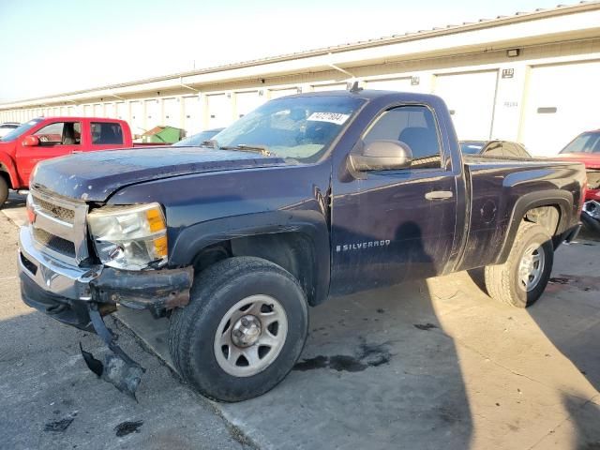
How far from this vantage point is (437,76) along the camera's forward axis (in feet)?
48.9

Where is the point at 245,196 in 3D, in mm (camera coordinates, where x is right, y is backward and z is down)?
(-320, -2754, -167)

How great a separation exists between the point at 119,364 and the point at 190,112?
27.8 m

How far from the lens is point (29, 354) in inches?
135

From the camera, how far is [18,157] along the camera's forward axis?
9.46 meters

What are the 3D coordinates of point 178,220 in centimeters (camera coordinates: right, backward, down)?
(-65, -255, -2)

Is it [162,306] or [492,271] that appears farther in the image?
[492,271]

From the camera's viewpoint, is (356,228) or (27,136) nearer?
(356,228)

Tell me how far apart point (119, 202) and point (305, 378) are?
5.63ft

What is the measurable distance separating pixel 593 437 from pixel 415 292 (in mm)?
2472

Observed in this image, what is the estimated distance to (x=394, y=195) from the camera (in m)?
3.40

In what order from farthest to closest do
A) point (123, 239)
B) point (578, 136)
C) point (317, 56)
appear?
point (317, 56)
point (578, 136)
point (123, 239)

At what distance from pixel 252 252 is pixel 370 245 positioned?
2.76 feet

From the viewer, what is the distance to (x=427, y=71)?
588 inches

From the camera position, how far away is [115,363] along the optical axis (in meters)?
2.54

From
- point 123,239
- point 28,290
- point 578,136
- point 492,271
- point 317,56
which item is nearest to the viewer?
point 123,239

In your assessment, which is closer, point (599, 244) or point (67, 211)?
point (67, 211)

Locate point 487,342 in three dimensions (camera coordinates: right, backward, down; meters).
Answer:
(1.58, -3.97, 0.99)

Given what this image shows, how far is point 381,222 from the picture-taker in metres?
3.35

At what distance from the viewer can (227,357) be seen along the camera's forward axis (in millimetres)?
2879

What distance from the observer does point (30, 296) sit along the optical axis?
304cm

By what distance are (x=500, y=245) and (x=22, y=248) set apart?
12.8ft

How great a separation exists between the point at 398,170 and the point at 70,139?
893 centimetres
